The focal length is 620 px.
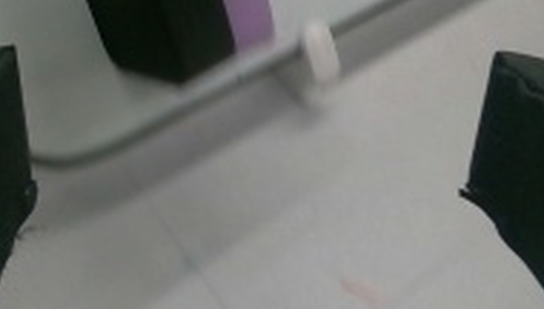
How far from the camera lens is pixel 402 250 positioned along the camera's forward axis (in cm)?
22.2

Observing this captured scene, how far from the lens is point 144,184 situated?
0.214 metres

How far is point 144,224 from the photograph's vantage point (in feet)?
0.676

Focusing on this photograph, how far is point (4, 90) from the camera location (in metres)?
0.093

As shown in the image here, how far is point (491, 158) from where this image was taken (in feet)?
0.343

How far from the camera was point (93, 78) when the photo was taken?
17.9 centimetres

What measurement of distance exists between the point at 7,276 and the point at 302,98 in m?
0.126

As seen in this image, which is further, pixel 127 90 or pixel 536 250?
pixel 127 90

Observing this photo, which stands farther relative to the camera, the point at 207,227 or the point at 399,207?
the point at 399,207

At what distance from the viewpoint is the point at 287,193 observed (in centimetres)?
22.4

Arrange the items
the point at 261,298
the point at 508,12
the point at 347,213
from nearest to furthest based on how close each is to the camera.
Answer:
the point at 261,298, the point at 347,213, the point at 508,12

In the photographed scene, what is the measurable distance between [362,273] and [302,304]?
0.081ft

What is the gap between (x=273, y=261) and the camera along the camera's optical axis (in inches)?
8.24

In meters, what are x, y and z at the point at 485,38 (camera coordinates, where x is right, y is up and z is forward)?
(0.094, 0.052, 0.286)

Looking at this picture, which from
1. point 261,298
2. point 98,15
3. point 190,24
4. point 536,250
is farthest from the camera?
point 261,298

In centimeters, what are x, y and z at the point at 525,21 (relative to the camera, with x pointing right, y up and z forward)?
(11.6, 6.2, 29.8)

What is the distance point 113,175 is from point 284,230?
62mm

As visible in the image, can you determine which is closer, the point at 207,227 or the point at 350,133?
the point at 207,227

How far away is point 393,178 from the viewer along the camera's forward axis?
0.237 metres

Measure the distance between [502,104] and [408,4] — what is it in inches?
7.81

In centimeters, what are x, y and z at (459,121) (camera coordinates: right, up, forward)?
(7.5, 1.3, 25.8)
